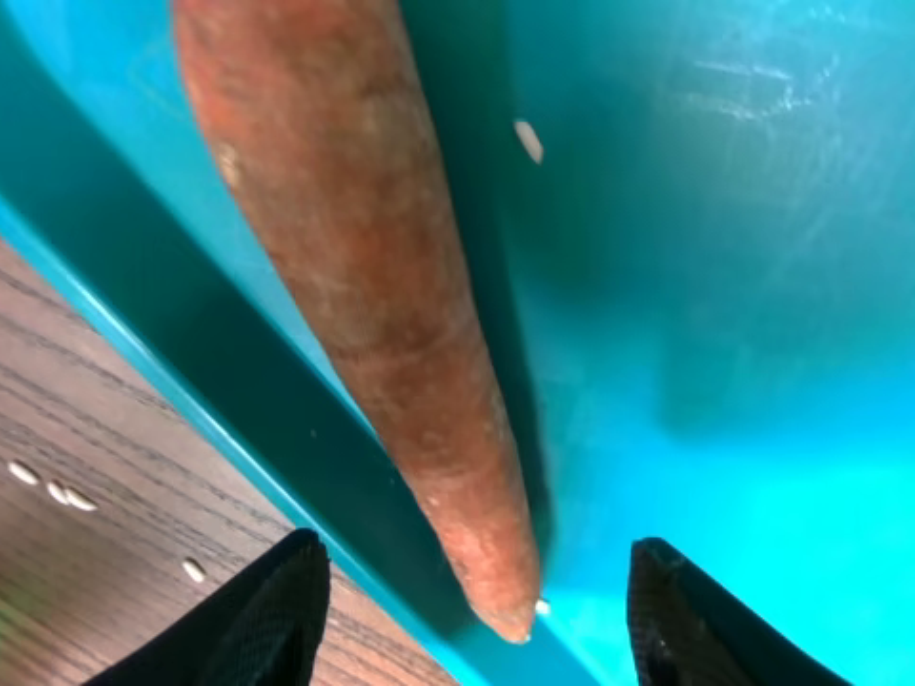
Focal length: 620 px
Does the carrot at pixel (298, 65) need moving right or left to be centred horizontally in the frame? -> Right
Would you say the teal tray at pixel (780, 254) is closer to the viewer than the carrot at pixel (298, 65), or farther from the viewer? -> Farther
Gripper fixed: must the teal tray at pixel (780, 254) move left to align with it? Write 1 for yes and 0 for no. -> 1
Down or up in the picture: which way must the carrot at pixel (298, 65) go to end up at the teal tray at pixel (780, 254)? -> Down
